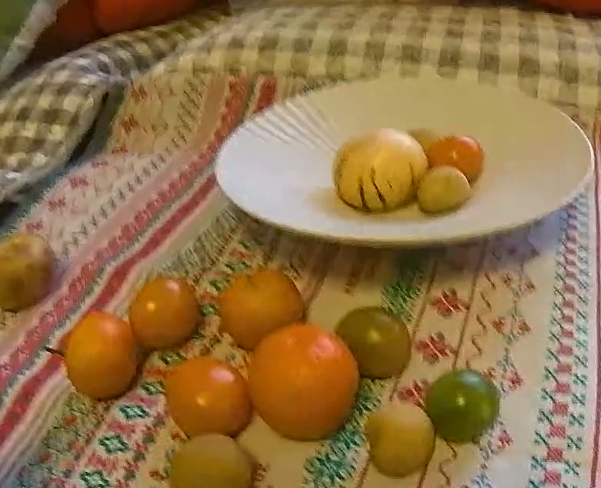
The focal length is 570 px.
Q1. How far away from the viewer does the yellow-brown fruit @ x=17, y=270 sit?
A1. Roughly 0.310m

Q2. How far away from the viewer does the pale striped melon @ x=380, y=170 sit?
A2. Roughly 0.310m

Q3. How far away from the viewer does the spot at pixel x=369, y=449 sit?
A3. Roughly 0.191m

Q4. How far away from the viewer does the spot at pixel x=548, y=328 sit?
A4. Roughly 0.239m

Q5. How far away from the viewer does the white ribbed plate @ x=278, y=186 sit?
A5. Roughly 0.330m

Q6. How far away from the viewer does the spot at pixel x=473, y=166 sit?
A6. Roughly 0.326m

